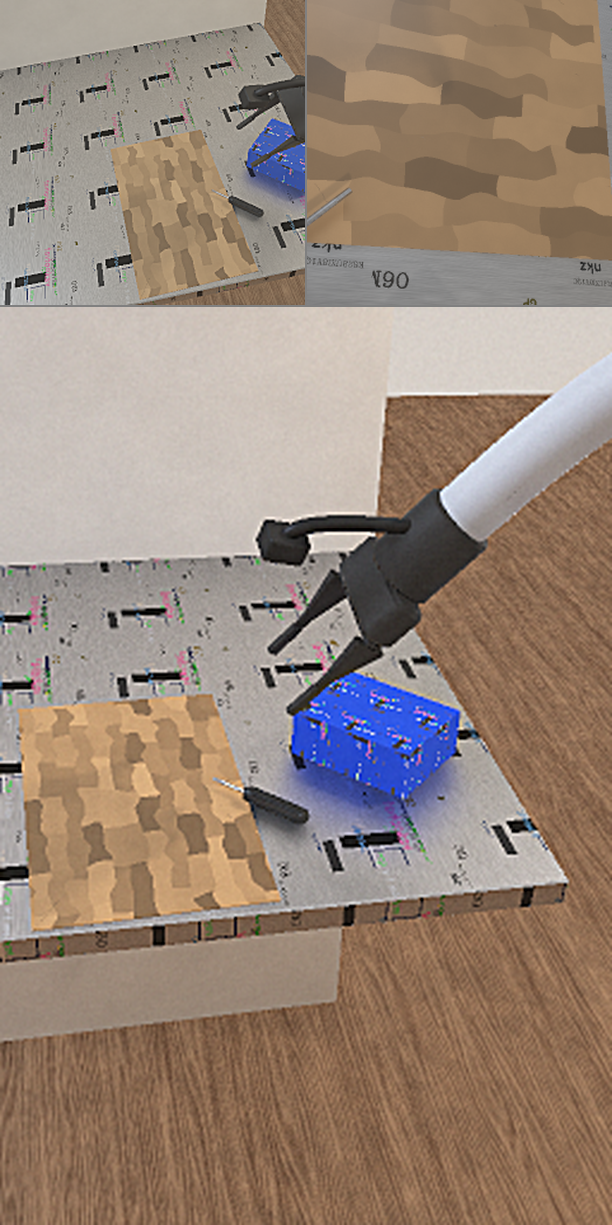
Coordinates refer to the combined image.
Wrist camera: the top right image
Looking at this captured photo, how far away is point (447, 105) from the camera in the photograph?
295 millimetres

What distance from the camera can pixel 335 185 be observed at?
0.26 m

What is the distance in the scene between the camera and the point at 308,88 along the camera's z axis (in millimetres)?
265

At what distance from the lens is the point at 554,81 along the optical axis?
331 millimetres

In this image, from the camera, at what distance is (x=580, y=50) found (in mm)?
348

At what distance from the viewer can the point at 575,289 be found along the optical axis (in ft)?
0.96

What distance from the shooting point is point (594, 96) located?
13.40 inches

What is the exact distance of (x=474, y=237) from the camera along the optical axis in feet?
0.91
